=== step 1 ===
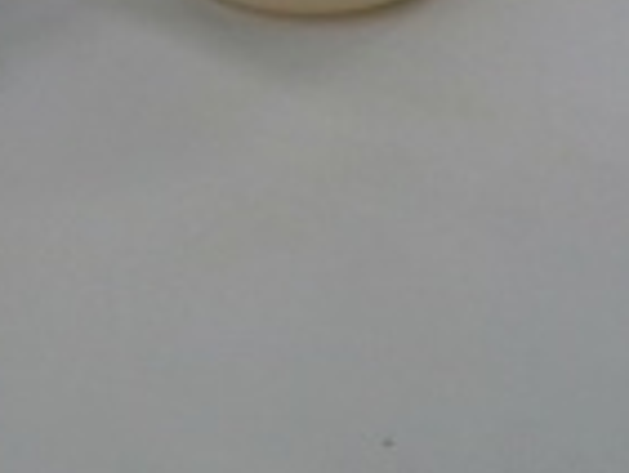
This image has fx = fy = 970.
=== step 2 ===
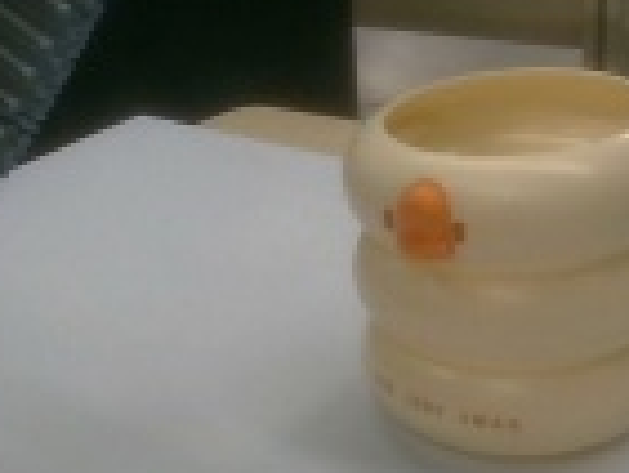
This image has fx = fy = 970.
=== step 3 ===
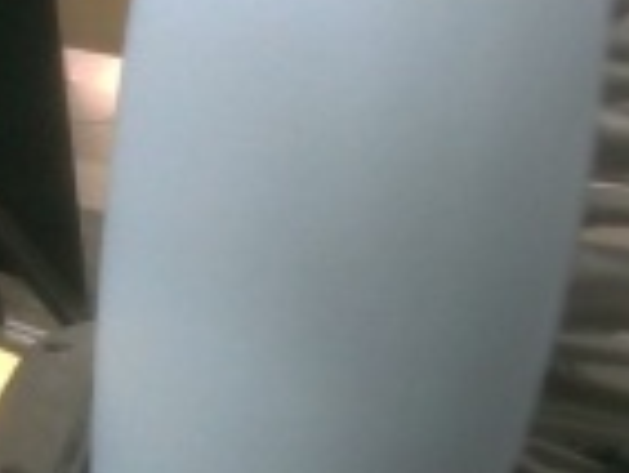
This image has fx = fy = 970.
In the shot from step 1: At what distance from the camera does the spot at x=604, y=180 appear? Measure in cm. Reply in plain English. The distance from the camera to the spot at x=604, y=180 is 26.7cm.
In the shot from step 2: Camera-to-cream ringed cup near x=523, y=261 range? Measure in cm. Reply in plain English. The cream ringed cup near x=523, y=261 lies at roughly 27.5cm from the camera.
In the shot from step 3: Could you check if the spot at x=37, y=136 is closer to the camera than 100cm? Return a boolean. False
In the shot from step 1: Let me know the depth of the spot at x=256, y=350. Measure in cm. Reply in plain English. Relative to the camera, the spot at x=256, y=350 sits at a depth of 20.9cm.
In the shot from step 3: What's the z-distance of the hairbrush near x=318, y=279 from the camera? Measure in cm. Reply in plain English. The camera's distance to the hairbrush near x=318, y=279 comes out to 5.0cm.
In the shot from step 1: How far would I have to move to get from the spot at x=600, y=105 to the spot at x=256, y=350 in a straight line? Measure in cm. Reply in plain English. The distance from the spot at x=600, y=105 to the spot at x=256, y=350 is 14.7cm.
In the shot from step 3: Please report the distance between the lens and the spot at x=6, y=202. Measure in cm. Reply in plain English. The z-distance from the camera to the spot at x=6, y=202 is 146.4cm.
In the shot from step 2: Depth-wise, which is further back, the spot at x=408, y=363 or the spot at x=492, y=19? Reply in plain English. Of the two, the spot at x=408, y=363 and the spot at x=492, y=19, the farther is the spot at x=492, y=19.
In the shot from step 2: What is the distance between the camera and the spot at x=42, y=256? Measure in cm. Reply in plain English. The z-distance from the camera to the spot at x=42, y=256 is 49.3cm.
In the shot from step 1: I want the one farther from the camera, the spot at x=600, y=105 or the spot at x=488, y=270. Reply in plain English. Of the spot at x=600, y=105 and the spot at x=488, y=270, the camera is farther from the spot at x=600, y=105.
